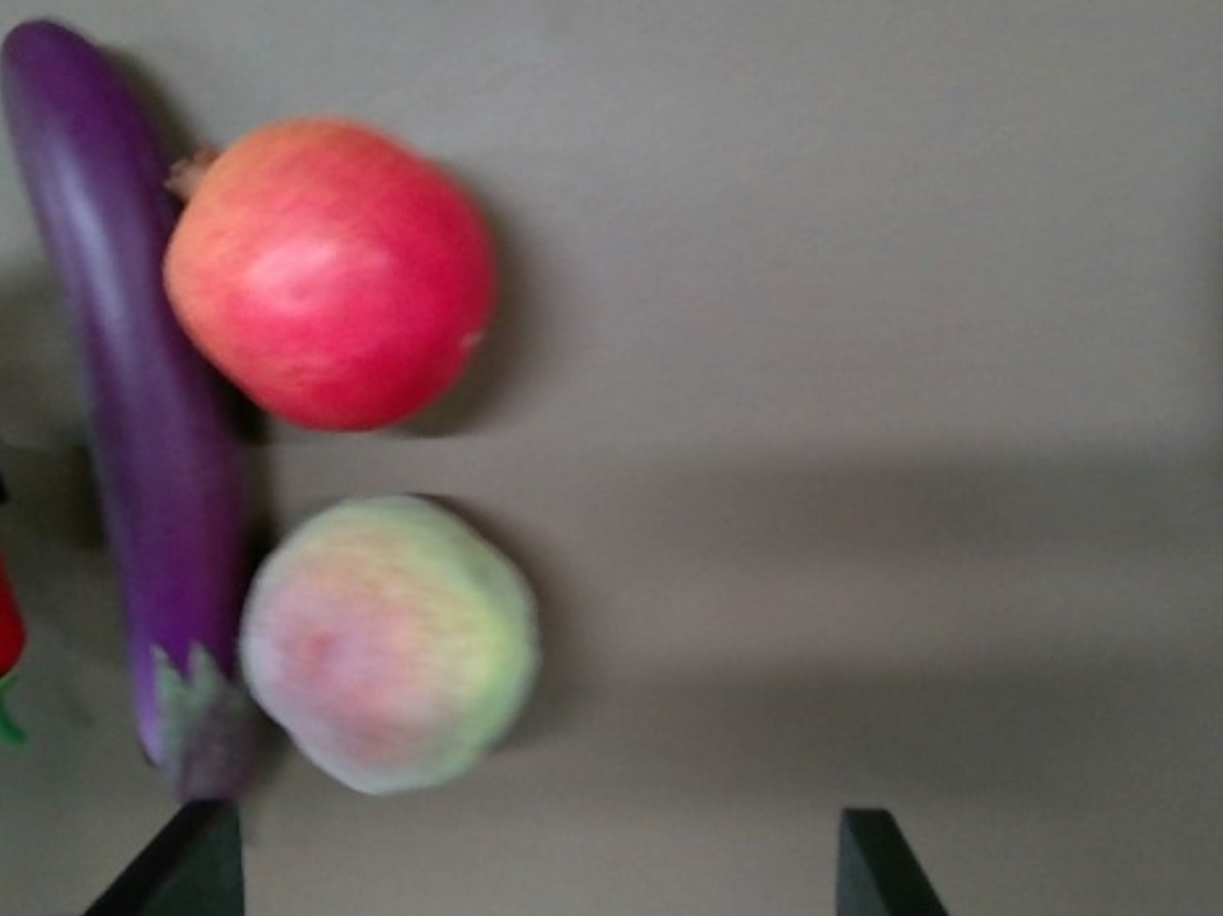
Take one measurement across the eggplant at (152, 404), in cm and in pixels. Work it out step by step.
Actual size: about 17.7 cm
Endpoints: (71, 30), (207, 654)
Apparent size = sqrt((207 - 71)^2 + (654 - 30)^2) = 639 px
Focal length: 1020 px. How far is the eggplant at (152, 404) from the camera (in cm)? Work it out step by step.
Distance from the camera = focal length * actual size / apparent size = 1020 * 17.7 / 639 = 28.3 cm
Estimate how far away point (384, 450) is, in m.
0.31
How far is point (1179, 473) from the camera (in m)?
0.28
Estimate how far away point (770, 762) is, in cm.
31.0
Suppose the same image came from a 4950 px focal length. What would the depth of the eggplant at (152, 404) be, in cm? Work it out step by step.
Distance from the camera = focal length * actual size / apparent size = 4950 * 17.7 / 639 = 137.1 cm
